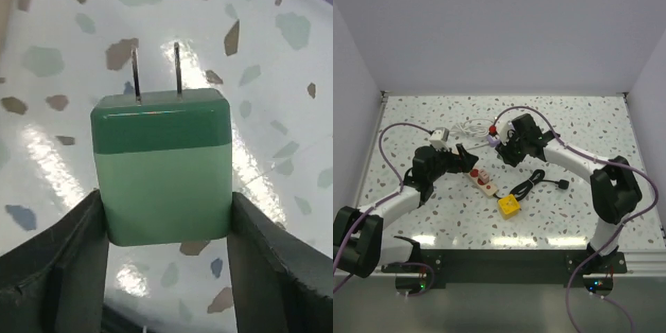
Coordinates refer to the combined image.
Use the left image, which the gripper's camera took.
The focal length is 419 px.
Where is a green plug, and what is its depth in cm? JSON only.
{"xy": [162, 166], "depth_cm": 11.7}
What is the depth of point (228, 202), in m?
0.126
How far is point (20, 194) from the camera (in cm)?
22.6
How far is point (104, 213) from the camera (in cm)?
12.9
